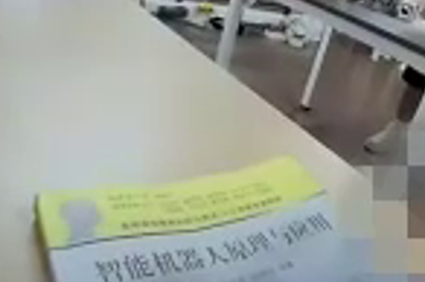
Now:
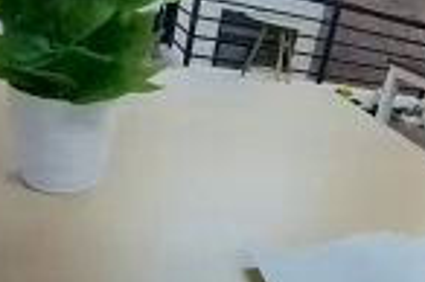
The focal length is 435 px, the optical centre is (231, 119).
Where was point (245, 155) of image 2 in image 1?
out of view
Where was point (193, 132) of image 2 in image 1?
out of view
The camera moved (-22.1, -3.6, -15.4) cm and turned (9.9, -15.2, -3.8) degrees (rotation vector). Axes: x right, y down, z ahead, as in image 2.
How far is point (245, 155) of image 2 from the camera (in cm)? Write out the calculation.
Same point in image 1: out of view, so can't triangulate
Depth by eye ≈ 56.3 cm
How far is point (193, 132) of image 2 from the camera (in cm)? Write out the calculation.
Same point in image 1: out of view, so can't triangulate
Depth by eye ≈ 59.8 cm
